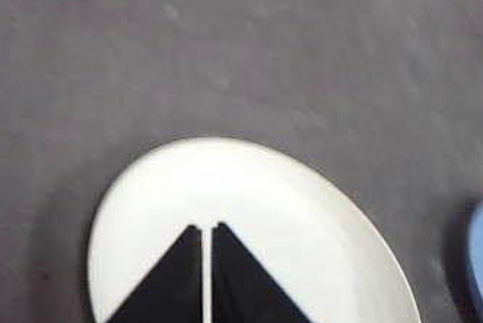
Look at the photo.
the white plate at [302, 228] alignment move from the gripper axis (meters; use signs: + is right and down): [+0.061, +0.171]
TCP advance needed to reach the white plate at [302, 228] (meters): 0.271
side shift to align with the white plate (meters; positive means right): +0.061
